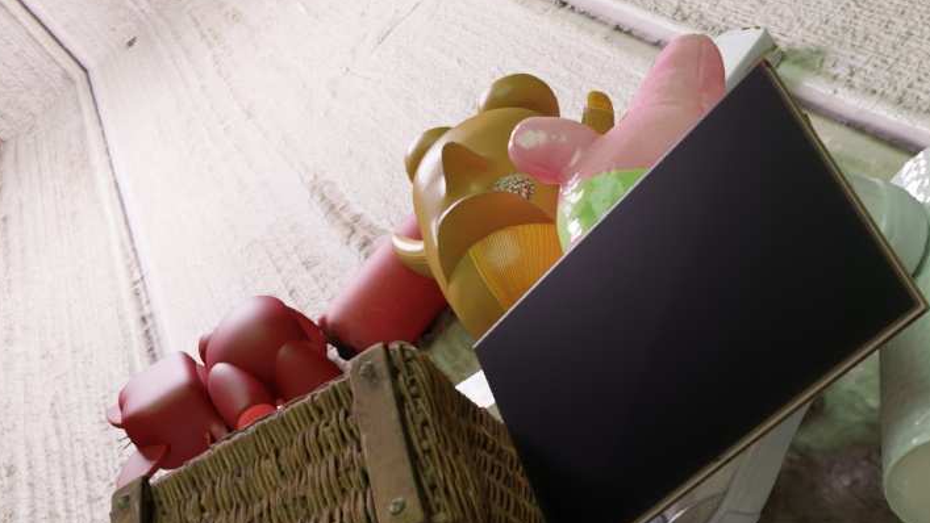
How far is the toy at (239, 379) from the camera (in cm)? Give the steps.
Edges: (116, 485), (335, 361)
True size ≈ 20.6 cm
Apparent size = sqrt((335 - 116)^2 + (485 - 361)^2) = 252 px
Focal length ≈ 1210 px
Distance = focal length * true size / apparent size = 1210 * 20.6 / 252 = 98.9 cm
